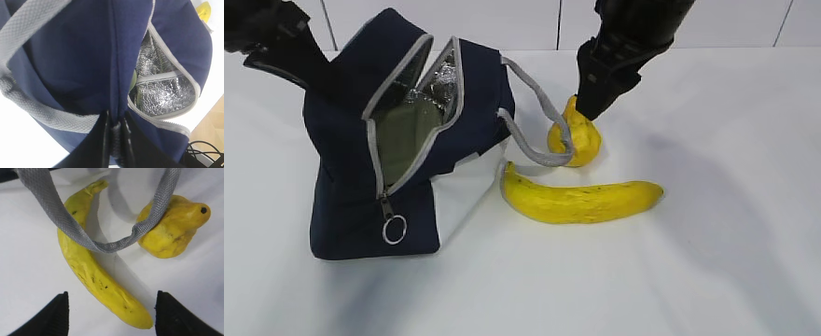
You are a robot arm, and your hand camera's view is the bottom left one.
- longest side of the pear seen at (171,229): 71 millimeters
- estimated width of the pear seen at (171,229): 39 millimeters
